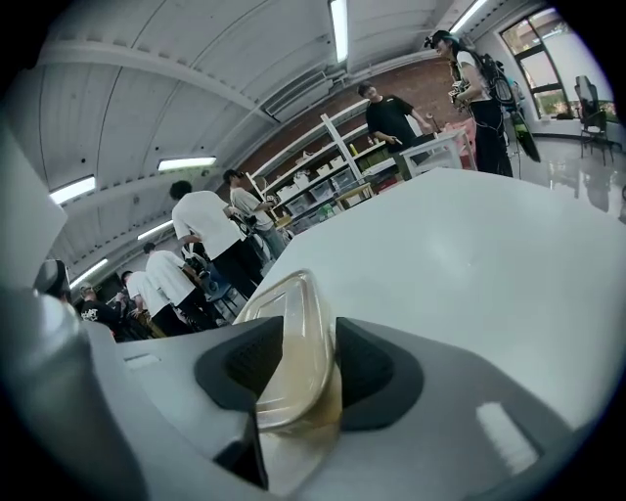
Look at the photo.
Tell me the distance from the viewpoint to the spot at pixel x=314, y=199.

Depth: 10.1 feet.

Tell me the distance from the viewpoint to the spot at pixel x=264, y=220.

Depth: 6.0 feet.

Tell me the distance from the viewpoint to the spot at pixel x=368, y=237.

Depth: 1.0 feet.

